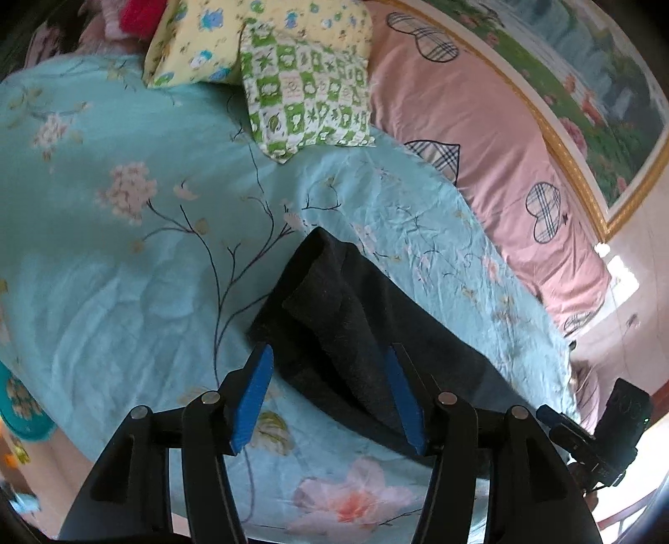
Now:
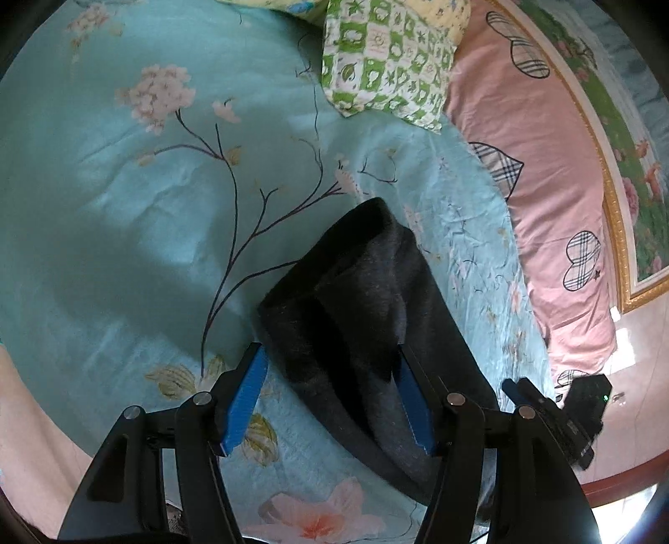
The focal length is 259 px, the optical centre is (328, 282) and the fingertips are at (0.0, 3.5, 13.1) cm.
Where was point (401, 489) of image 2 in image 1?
[419, 460]
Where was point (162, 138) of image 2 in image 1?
[143, 227]
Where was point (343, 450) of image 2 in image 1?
[350, 432]
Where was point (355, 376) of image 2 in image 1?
[332, 363]
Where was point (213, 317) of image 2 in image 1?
[217, 345]
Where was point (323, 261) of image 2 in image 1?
[288, 289]
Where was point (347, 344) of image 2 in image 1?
[316, 338]
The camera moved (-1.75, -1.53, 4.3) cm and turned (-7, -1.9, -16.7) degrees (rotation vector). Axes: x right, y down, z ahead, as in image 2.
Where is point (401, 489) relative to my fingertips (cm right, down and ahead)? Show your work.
In image 1: (419, 460)
Lens distortion: too large to triangulate
Estimated depth ≈ 15.0 cm
Right of the camera ≈ 5.8 cm
Down from the camera ≈ 16.4 cm
From the fingertips = (right, down, depth) - fingertips = (5.8, 16.4, 15.0) - (0.0, 3.5, 13.1) = (5.8, 12.9, 1.9) cm
Between the fingers? no
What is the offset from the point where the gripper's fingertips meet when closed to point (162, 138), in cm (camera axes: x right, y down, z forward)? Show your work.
In image 1: (143, 227)
Lens distortion: too large to triangulate
Estimated depth ≈ 11.1 cm
Right of the camera ≈ -9.8 cm
Down from the camera ≈ -8.4 cm
From the fingertips = (right, down, depth) - fingertips = (-9.8, -8.4, 11.1) - (0.0, 3.5, 13.1) = (-9.8, -11.9, -2.0) cm
Between the fingers? no
